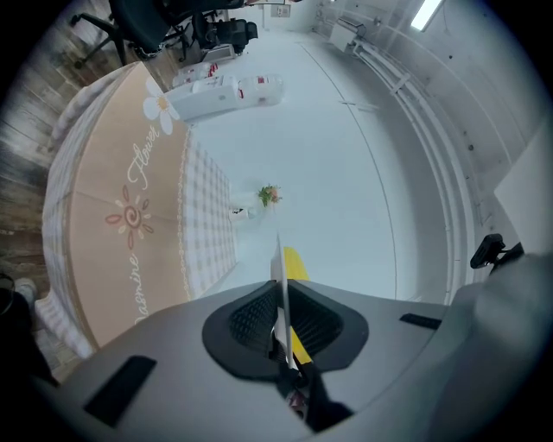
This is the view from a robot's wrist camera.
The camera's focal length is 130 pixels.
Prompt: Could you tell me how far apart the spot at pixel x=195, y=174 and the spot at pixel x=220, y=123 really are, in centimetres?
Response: 115.6

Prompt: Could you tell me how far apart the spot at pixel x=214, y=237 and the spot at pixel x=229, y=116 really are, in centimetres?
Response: 141.6

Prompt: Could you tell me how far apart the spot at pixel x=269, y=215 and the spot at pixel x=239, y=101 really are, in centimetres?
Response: 136.3

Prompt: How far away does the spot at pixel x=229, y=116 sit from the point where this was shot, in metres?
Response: 1.216

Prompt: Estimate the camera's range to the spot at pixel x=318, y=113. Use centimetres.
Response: 124.6

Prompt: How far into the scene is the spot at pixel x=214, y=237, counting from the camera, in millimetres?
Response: 585

